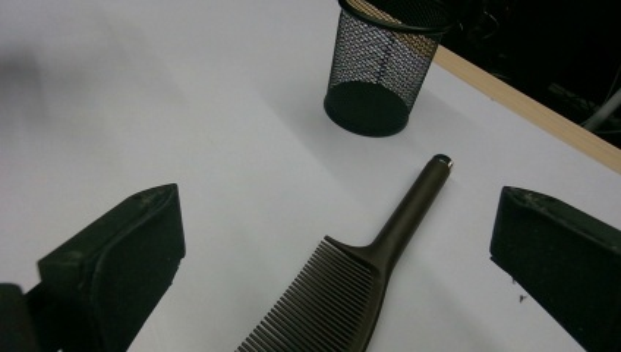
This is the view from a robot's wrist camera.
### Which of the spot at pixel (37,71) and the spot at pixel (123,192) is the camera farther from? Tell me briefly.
I'd go with the spot at pixel (37,71).

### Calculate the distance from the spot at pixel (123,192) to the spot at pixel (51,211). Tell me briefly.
Looks like 4.1 centimeters.

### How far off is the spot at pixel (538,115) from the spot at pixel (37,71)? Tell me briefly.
It comes to 53.9 centimeters.

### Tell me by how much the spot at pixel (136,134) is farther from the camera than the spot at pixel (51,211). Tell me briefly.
5.7 centimeters, approximately.

